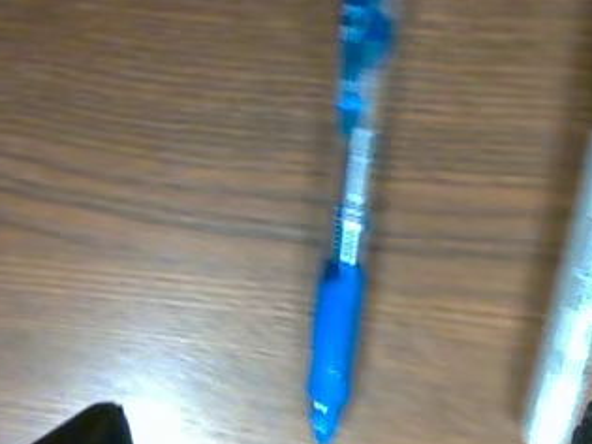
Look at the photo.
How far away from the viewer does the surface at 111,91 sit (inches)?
roughly 7 in
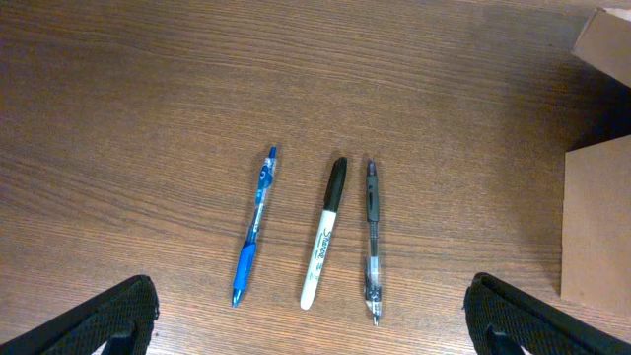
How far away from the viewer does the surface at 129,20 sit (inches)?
roughly 13 in
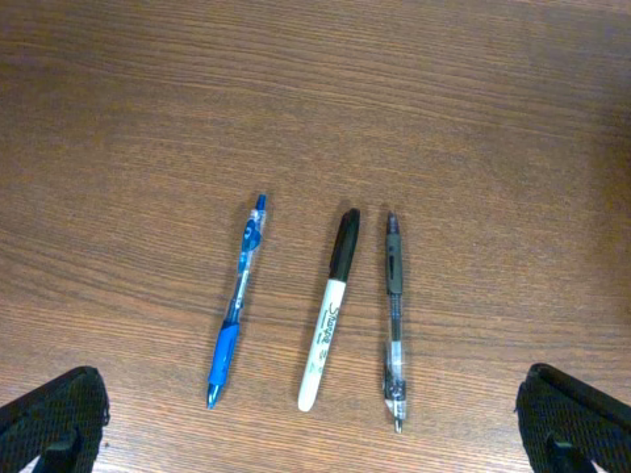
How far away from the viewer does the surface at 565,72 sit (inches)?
roughly 12 in
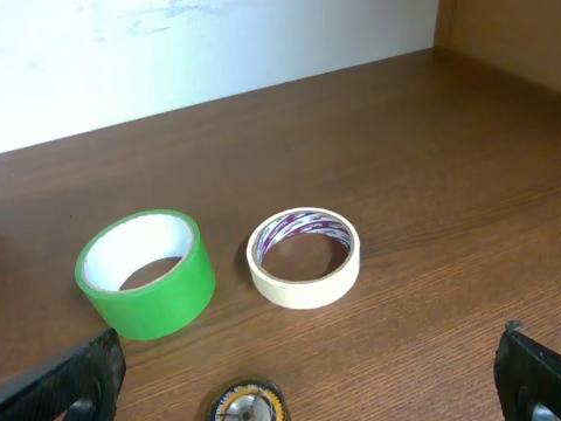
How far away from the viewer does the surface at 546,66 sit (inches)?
roughly 20 in
